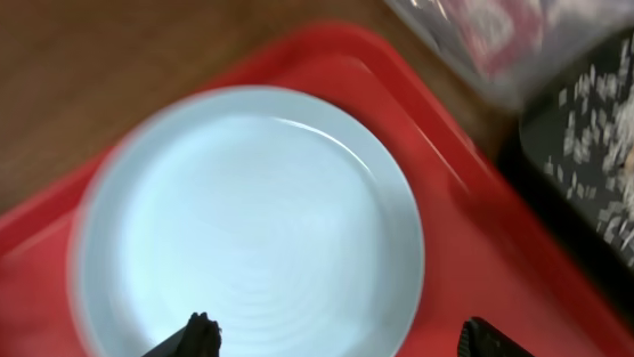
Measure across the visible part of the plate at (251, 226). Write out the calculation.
True size ≈ 18.9 cm
Edges: (75, 248), (422, 248)
Apparent size = 422 - 75 = 347 px
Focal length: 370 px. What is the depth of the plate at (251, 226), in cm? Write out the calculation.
Depth = focal length · true size / apparent size = 370 · 18.9 / 347 = 20.2 cm
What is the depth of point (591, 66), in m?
0.241
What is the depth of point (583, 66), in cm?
24.0
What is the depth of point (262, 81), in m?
0.231
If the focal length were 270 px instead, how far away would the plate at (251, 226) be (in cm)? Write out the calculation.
Depth = focal length · true size / apparent size = 270 · 18.9 / 347 = 14.7 cm
